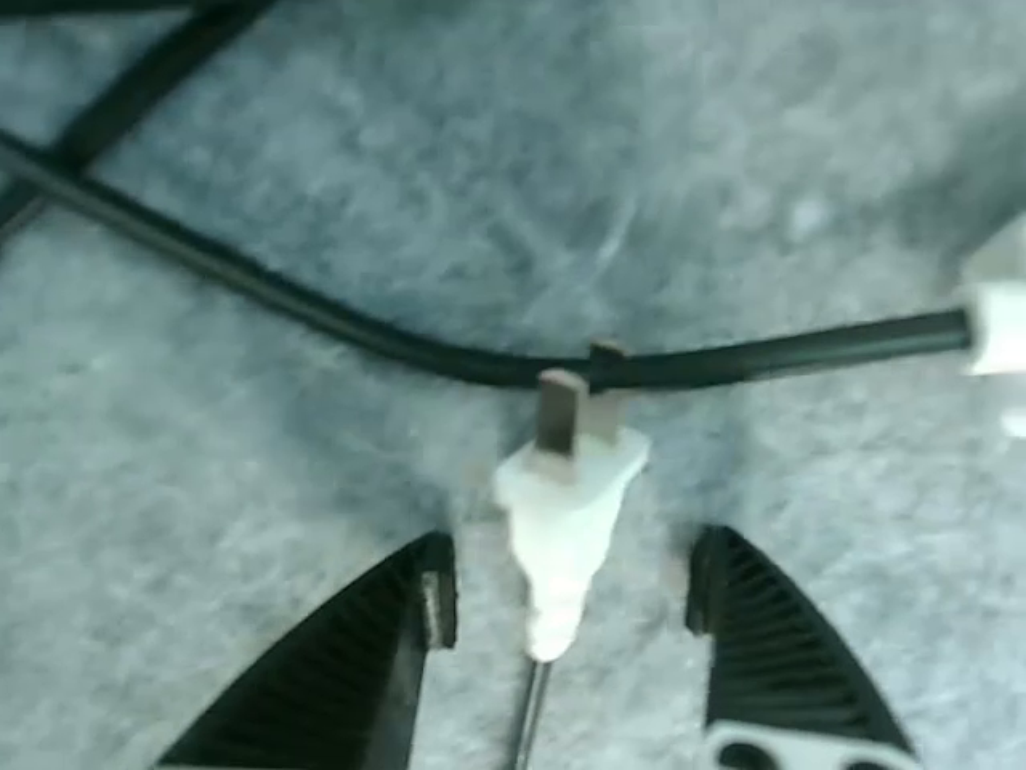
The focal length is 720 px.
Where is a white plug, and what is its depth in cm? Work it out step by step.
Location: (561, 488)
Edges: (495, 492), (609, 539)
Apparent size = √((609 − 495)² + (539 − 492)²) = 123 px
Actual size ≈ 1.9 cm
Depth = focal length × actual size ÷ apparent size = 720 × 1.9 ÷ 123 = 11.1 cm
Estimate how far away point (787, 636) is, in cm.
9.2
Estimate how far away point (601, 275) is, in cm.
10.2
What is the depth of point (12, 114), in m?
0.092
